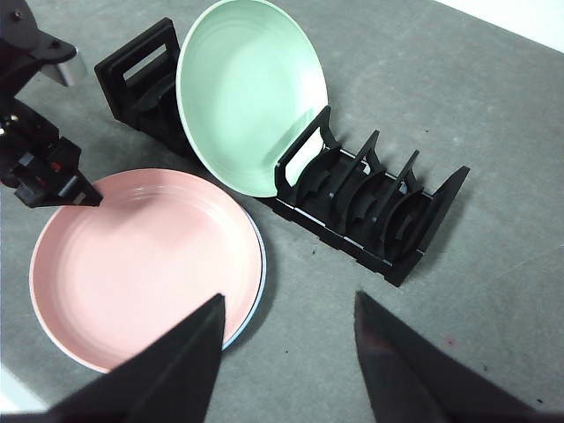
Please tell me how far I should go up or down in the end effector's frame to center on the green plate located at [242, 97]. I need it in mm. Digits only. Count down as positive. -30
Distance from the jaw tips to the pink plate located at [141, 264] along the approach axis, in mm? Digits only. 251
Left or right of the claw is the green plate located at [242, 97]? left
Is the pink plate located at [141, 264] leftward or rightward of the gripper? left
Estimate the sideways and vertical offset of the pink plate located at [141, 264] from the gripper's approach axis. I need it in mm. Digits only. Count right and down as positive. (-149, 125)
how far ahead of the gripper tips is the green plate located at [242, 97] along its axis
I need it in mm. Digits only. 344
